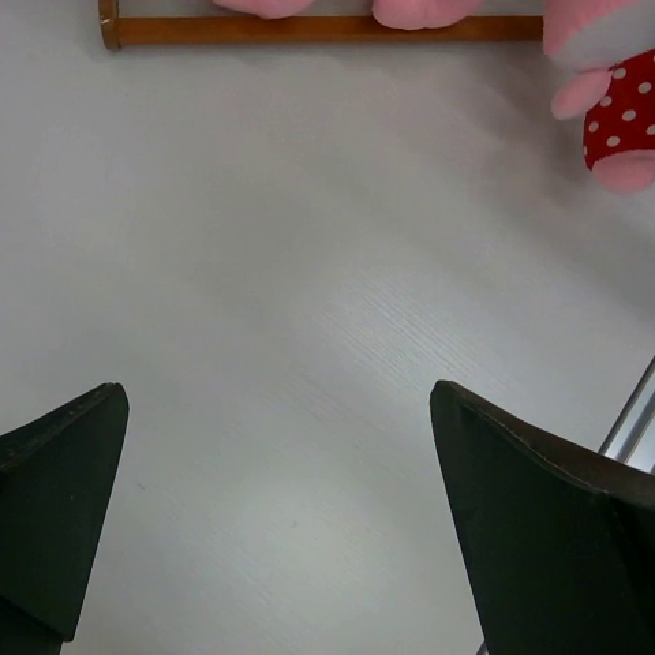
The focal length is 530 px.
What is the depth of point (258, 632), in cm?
38.1
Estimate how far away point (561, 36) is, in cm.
39.0
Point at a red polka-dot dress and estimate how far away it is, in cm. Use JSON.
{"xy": [652, 98], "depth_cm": 38.5}
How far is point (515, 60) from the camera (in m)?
0.497
